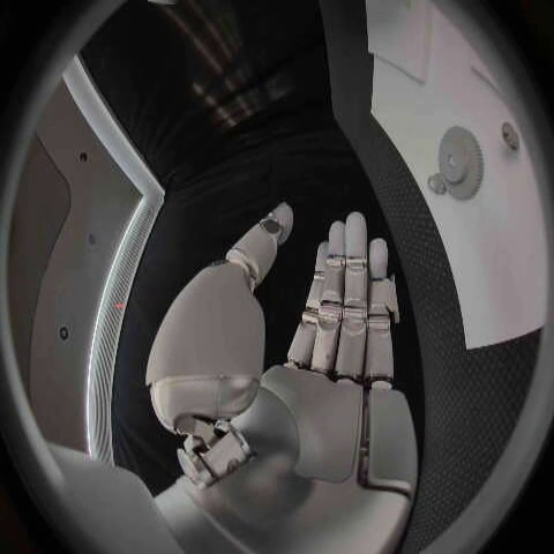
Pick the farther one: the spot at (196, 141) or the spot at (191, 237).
The spot at (196, 141).

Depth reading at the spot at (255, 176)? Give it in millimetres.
1058 mm.

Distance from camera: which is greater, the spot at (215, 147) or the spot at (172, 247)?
The spot at (215, 147).

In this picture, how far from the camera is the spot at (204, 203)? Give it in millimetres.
1140 mm.

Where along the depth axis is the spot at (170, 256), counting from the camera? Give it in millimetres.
1065 mm.

